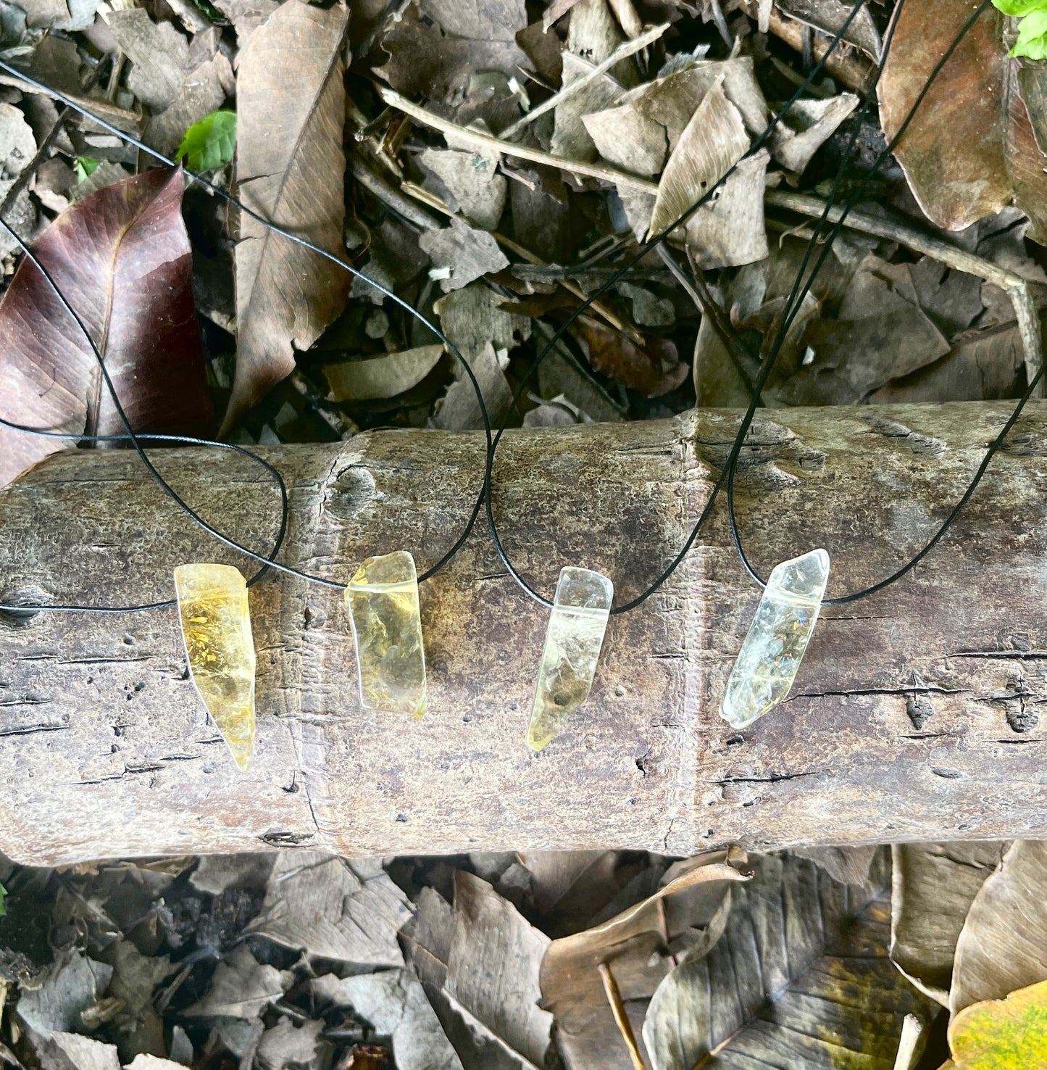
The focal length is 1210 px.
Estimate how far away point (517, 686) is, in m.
0.215
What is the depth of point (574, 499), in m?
0.220
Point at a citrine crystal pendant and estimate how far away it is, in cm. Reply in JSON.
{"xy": [222, 651], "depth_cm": 21.7}
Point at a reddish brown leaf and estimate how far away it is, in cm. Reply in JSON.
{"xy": [632, 359], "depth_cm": 29.1}
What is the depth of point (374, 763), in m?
0.218
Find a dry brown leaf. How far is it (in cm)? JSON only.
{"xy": [934, 906], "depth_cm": 26.6}
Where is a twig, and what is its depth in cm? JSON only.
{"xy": [510, 146], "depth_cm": 28.0}
